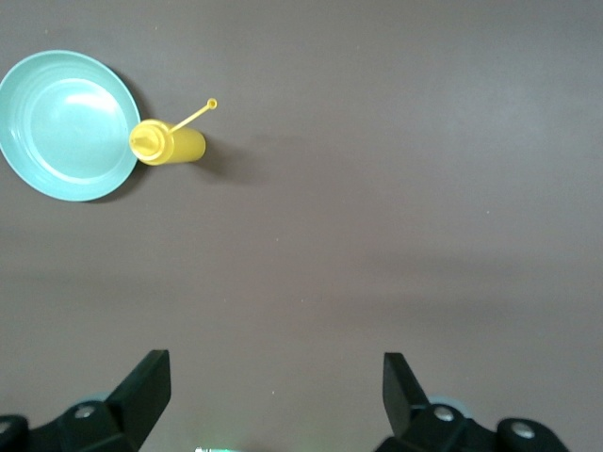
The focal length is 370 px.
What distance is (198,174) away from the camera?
20.99 inches

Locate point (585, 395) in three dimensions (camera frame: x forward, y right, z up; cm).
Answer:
(61.5, 47.8, -28.6)

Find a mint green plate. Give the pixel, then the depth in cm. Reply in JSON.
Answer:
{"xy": [66, 123], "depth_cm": 51.1}

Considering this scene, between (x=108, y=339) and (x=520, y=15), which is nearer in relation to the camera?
(x=520, y=15)

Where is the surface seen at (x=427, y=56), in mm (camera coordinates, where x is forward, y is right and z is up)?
(505, 172, 239)

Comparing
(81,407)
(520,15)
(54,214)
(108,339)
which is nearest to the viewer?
(81,407)

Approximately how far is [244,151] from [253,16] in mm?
181

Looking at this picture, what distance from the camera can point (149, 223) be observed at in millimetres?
547

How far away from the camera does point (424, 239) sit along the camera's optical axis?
1.827ft

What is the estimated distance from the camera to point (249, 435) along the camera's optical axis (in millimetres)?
622

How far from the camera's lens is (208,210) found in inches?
21.41

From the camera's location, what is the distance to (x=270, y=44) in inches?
19.66

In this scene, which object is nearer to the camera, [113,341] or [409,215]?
[409,215]

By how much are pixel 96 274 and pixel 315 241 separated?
0.343 m

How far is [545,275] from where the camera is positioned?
571 millimetres

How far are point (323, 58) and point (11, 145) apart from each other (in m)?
0.451

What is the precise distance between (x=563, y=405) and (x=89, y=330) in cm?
80.1

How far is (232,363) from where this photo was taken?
0.595 meters
